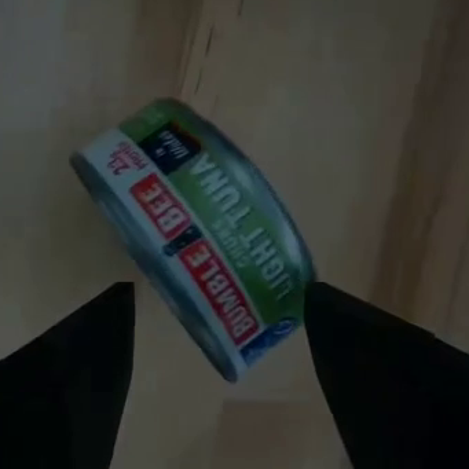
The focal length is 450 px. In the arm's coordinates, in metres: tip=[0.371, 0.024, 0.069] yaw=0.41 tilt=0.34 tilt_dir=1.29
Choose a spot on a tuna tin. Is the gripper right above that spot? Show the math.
Tuna tin: pixel (183, 194)
Spot straight below the gripper: (224, 299)
Gap right in the picture ≈ -0.013 m
Gap up in the picture ≈ 0.026 m
Picture right, in the arm's axes = (cos(yaw), sin(yaw)) = (cos(0.41), sin(0.41)) = (0.917, 0.399)
Picture up, in the arm's axes = (-sin(yaw), cos(yaw)) = (-0.399, 0.917)
Move = gap right × picture right + gap up × picture up = -0.013 × (0.917, 0.399) + 0.026 × (-0.399, 0.917) = (-0.022, 0.019) m
Goal = tip + move = (0.371, 0.024) + (-0.022, 0.019) = (0.349, 0.043) m
Distance to move = √((-0.022)² + 0.019²) = 0.029 m
Lined up (within 0.02 m)? 0.029 ≥ 0.02, so no
